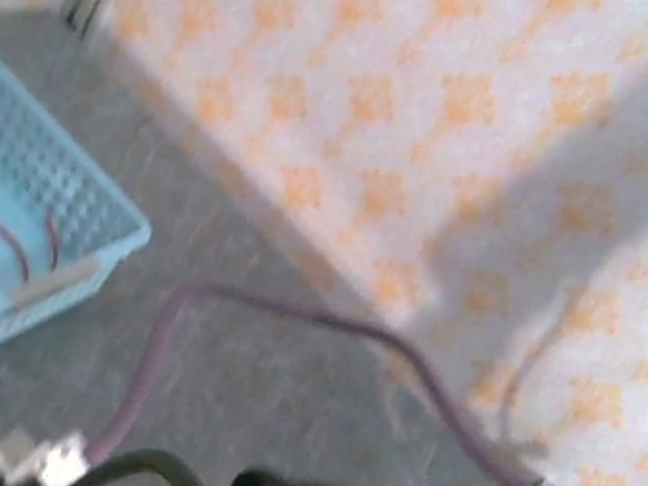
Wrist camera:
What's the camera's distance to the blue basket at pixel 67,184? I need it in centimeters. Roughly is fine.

57 cm

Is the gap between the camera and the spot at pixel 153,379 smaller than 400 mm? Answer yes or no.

No

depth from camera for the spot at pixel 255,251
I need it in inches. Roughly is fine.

30 in

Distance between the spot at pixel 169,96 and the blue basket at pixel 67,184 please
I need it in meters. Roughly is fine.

0.32 m

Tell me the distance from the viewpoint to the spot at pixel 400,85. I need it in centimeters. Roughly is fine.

74 cm

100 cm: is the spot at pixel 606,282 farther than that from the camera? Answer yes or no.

No

